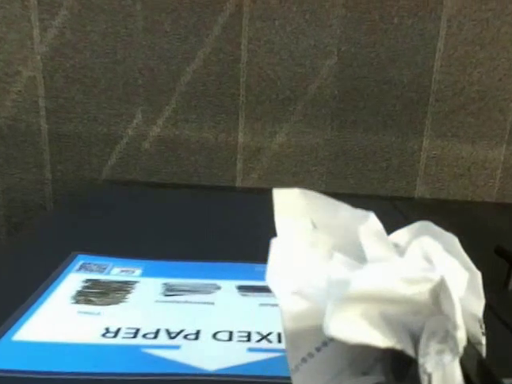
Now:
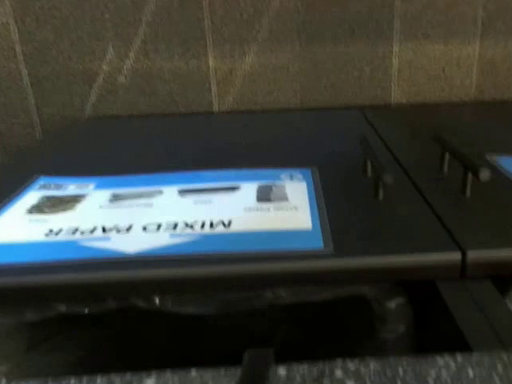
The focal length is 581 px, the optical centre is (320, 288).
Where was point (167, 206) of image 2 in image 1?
[230, 307]
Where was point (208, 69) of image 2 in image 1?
[237, 144]
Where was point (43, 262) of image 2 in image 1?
[108, 374]
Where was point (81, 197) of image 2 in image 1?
[130, 285]
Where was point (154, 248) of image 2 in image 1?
[234, 365]
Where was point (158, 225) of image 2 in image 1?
[230, 334]
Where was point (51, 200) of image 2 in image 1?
[96, 286]
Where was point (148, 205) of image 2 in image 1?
[209, 304]
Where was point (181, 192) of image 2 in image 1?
[240, 289]
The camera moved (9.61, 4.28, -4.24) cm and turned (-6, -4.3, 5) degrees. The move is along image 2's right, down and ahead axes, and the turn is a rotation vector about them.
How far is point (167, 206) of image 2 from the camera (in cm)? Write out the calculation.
In image 1: (230, 307)
Lens distortion: small
With the camera's turn undone = (230, 307) rotated by (6, 4.3, -5) degrees = (273, 252)
Parallax in x = 273 − 167 = 106 px
Pixels from centre = 273 − 320 = -47 px
Depth = (focal length × move right − pixels from centre × move ahead) / parallax = (581 × 9.61 − (-47) × (-4.24)) / 106 = (5583.41 − 199.28) / 106 = 5384.13 / 106 = 50.8 cm
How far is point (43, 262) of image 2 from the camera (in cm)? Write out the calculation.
In image 1: (108, 374)
Lens distortion: small
With the camera's turn undone = (108, 374) rotated by (6, 4.3, -5) degrees = (164, 327)
Parallax in x = 164 − 43 = 121 px
Pixels from centre = 164 − 320 = -156 px
Depth = (focal length × move right − pixels from centre × move ahead) / parallax = (581 × 9.61 − (-156) × (-4.24)) / 121 = (5583.41 − 661.44) / 121 = 4921.97 / 121 = 40.7 cm
